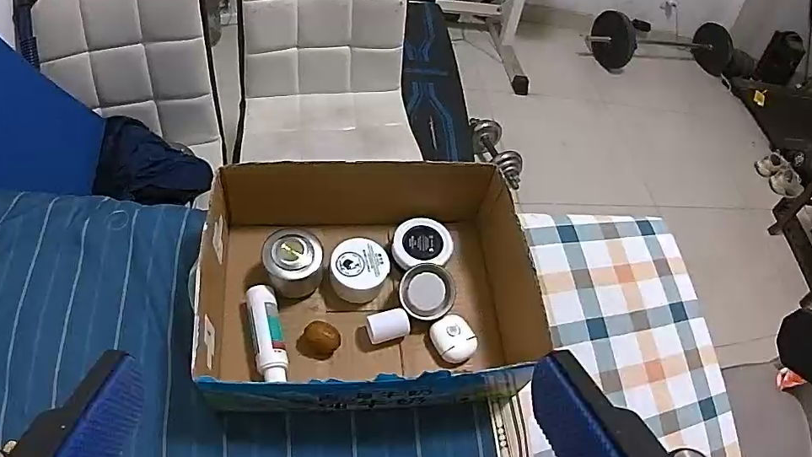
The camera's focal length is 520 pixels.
### To get the checked cover seen at (610, 276) out of the picture by the longest sideways route, do I slide it right or left?
Left.

### Would the NumPy slice img[:, img.shape[1] // 2:] include the part of the blue striped cover seen at (11, 309)?
No.

### If the blue striped cover seen at (11, 309) were pushed directly toward the centre of the photo, which way would it move in the image, right or left?
Right.

